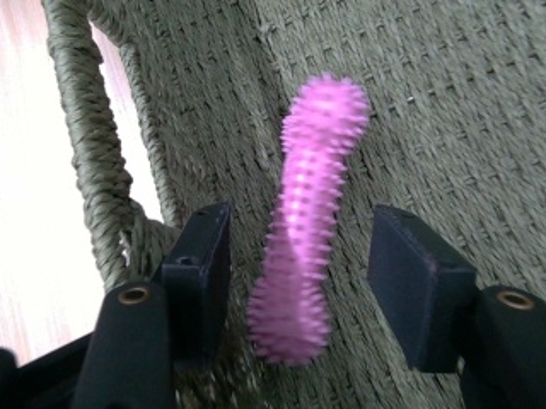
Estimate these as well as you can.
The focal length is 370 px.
Question: Range to point (x=7, y=138)?
1. 11.4 centimeters
2. 24.6 centimeters
Answer: 2.

Question: What depth does the camera see point (x=367, y=142) at?
1. 6.4 centimeters
2. 11.3 centimeters
3. 34.8 centimeters
4. 19.8 centimeters
Answer: 4.

Question: Of point (x=120, y=293) and the pink toy seen at (x=304, y=230), which lies nearer to the camera?
1. the pink toy seen at (x=304, y=230)
2. point (x=120, y=293)
Answer: 2.

Question: what is distance of point (x=239, y=166) to the camera
1. 2.4 centimeters
2. 4.9 centimeters
3. 10.1 centimeters
4. 20.7 centimeters
Answer: 4.

Question: Quick sanity check: point (x=292, y=292) more than 7 centimeters out from the camera?
1. No
2. Yes
Answer: 2.

